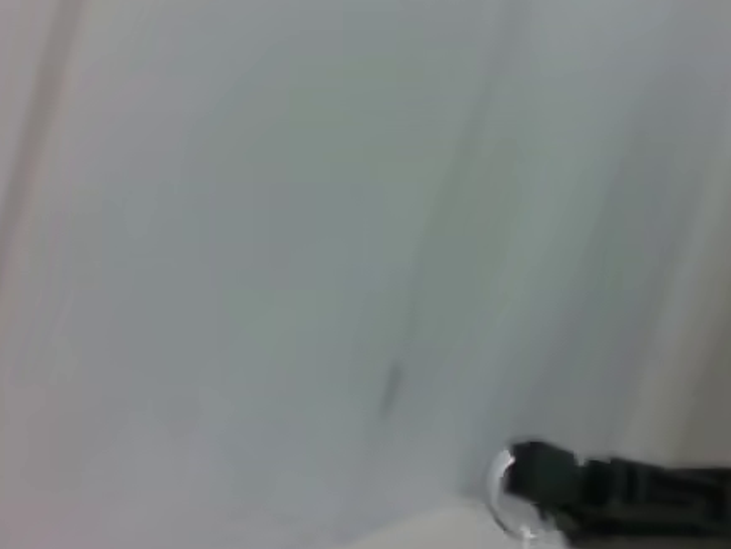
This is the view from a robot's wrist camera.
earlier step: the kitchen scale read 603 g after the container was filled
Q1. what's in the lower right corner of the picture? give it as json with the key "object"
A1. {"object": "gripper finger"}

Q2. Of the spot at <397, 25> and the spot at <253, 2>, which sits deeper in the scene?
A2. My answer is the spot at <397, 25>.

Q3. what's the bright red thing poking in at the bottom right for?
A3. it's black, not red, and looks like part of the gripper

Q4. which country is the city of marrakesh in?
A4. morocco

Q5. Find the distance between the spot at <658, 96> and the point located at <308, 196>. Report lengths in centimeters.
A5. roughly 52.7 cm

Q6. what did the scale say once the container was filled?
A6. 603 g

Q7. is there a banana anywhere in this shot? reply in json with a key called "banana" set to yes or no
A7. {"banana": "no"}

